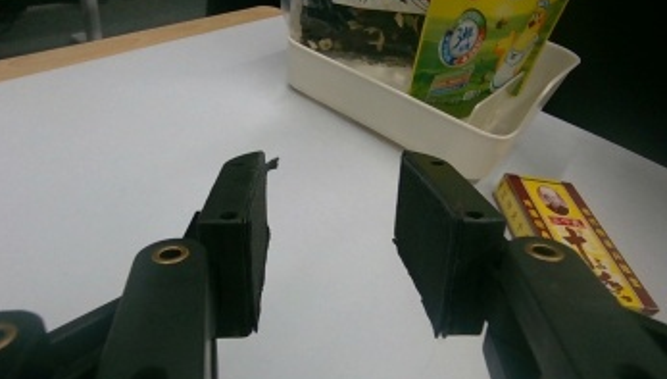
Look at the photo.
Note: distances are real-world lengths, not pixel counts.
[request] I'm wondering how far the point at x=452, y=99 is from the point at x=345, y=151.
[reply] Roughly 10.1 centimeters
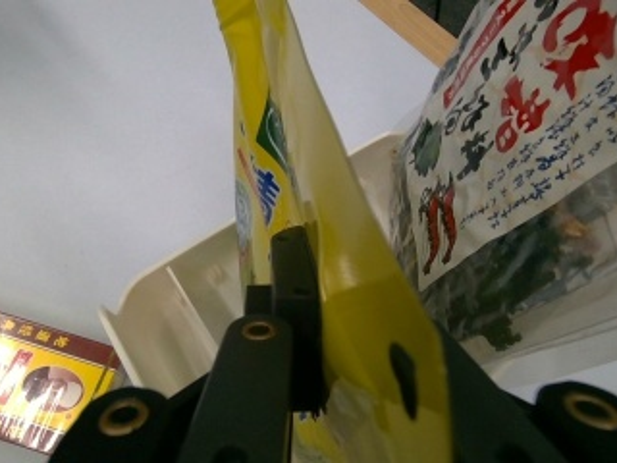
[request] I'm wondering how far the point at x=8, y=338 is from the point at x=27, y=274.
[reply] Roughly 5.4 centimeters
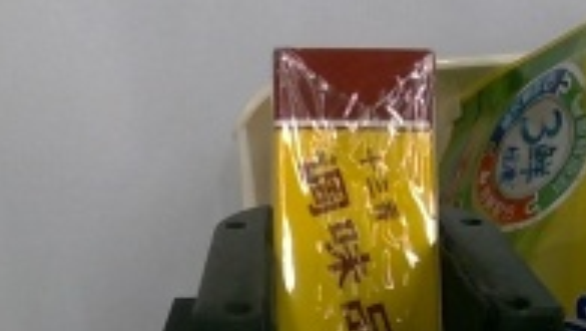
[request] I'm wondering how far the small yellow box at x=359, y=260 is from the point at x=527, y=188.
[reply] Roughly 7.8 centimeters
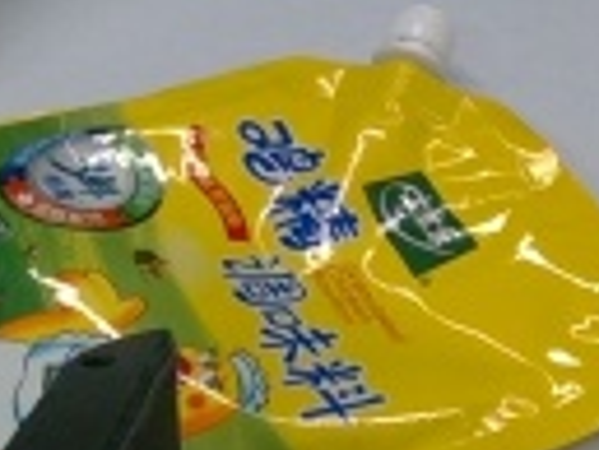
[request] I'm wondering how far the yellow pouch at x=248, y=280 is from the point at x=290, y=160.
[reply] Roughly 4.5 centimeters
